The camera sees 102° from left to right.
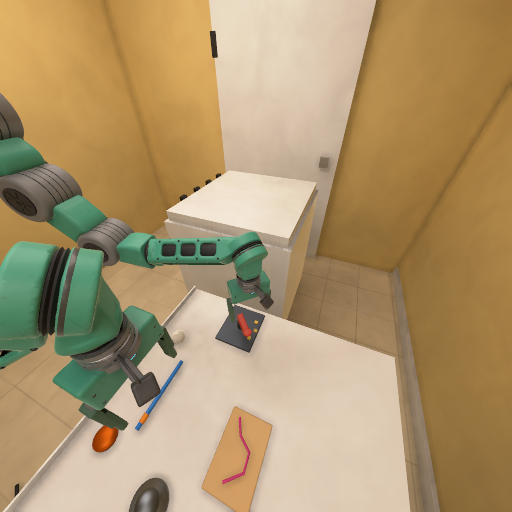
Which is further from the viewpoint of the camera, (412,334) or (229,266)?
(412,334)

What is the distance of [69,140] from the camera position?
1.709 metres

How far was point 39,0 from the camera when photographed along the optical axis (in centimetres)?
138.1

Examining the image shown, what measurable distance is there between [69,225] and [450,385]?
169.2 centimetres

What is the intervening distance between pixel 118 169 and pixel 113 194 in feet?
0.871

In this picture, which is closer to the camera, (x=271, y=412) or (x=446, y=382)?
(x=271, y=412)

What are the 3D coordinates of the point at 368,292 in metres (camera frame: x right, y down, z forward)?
(1.087, 0.353, 1.972)

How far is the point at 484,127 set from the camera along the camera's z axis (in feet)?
4.285

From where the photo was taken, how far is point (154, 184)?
2.600 metres

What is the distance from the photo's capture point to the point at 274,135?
1742 mm

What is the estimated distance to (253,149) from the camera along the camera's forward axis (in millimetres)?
1880

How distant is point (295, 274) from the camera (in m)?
1.427

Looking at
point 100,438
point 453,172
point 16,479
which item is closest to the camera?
point 100,438

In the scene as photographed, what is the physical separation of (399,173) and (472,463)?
1.717 metres

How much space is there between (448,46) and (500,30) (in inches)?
8.28

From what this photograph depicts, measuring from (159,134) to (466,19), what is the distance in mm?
2479

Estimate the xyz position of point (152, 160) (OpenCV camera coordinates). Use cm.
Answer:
(-126.3, -116.5, 248.8)

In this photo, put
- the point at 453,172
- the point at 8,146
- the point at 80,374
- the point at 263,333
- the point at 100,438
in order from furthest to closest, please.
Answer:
the point at 453,172 → the point at 263,333 → the point at 100,438 → the point at 8,146 → the point at 80,374

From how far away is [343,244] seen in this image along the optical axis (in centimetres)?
218.9

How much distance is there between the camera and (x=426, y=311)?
140.8 cm

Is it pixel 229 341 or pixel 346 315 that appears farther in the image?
pixel 346 315

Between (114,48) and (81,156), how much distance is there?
3.376 feet

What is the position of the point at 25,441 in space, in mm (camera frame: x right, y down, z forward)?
(-1308, 1053, 1158)
